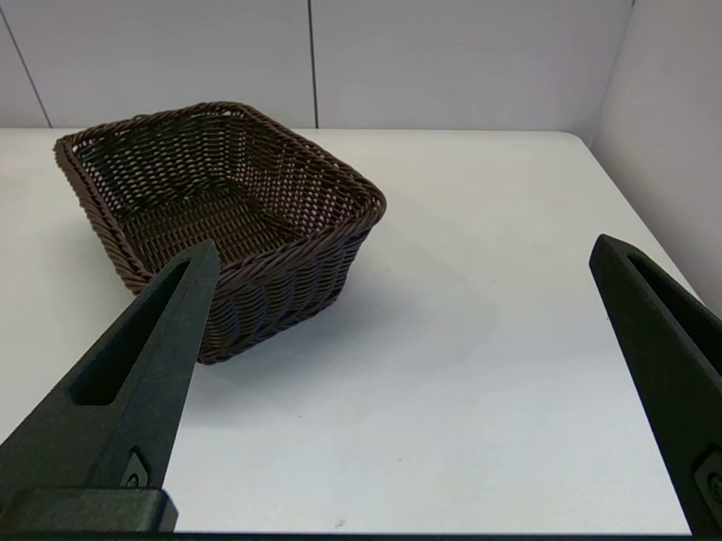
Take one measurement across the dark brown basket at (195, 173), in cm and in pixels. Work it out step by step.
True size ≈ 20.2 cm
Edge pixels: (114, 265), (326, 152)
Size in pixels = sqrt((326 - 114)^2 + (265 - 152)^2) = 240 px
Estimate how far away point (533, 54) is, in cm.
64.5
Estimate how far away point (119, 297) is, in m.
0.438
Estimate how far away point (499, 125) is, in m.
0.710
